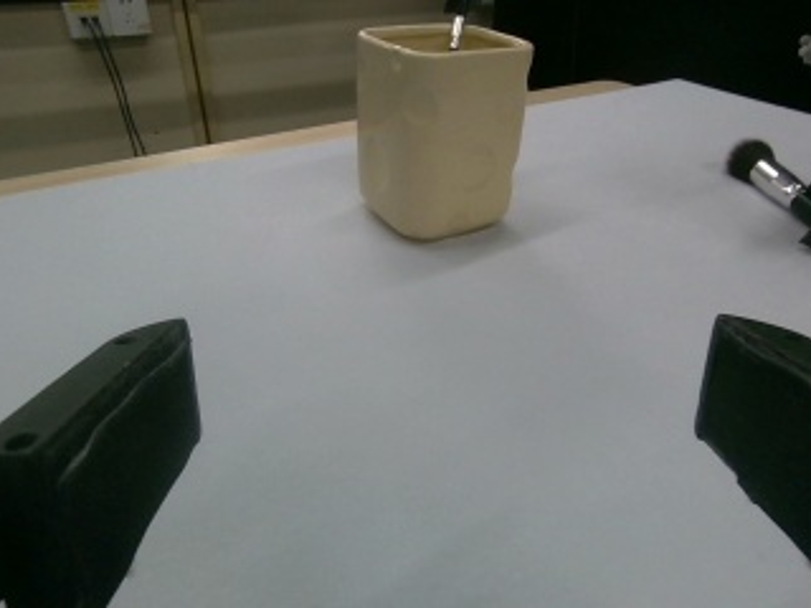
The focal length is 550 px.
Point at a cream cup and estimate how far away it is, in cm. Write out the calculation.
Position in the image: (442, 125)
Edges: (358, 120), (523, 120)
Size in the image = 523 - 358 = 165 px
Actual size ≈ 9.5 cm
Depth = focal length · actual size / size in the image = 550 · 9.5 / 165 = 31.7 cm
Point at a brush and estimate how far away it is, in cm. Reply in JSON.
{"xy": [764, 176], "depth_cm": 39.9}
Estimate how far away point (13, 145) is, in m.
1.233
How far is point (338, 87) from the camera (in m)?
1.654
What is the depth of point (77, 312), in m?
0.275
